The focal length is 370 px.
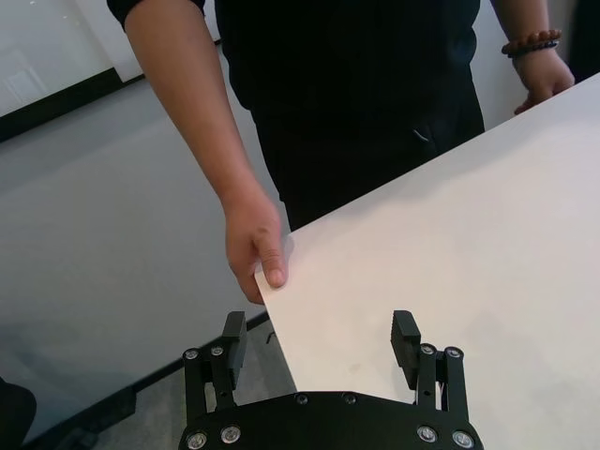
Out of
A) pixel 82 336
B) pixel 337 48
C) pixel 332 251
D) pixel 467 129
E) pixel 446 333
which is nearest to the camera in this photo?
pixel 446 333

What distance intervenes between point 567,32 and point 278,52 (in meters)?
1.59

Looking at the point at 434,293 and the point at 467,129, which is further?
the point at 467,129

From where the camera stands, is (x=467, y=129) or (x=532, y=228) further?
(x=467, y=129)

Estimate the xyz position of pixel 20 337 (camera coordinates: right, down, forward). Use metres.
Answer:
(-0.943, 0.370, 1.246)

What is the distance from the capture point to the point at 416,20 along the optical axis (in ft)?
1.39

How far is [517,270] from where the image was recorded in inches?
10.30

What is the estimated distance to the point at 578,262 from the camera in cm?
24.8

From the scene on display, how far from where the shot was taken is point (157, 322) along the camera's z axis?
1392 mm

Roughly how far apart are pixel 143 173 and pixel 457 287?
1087 millimetres

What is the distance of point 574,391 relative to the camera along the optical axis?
189mm

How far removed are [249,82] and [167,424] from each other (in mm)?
1251

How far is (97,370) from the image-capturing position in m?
1.40

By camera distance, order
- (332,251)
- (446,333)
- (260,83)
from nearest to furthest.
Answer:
(446,333), (332,251), (260,83)

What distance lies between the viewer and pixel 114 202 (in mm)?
1161

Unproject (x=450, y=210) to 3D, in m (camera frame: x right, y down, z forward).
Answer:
(0.146, -0.017, 0.347)

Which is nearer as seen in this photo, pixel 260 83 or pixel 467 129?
pixel 260 83

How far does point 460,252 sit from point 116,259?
3.936 ft

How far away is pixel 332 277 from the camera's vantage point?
1.120ft

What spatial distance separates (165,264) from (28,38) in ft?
2.46

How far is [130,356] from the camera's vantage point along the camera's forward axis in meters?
1.42

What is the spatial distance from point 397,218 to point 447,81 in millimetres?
231

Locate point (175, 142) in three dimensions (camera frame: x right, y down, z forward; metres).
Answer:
(-0.373, -0.270, 1.142)
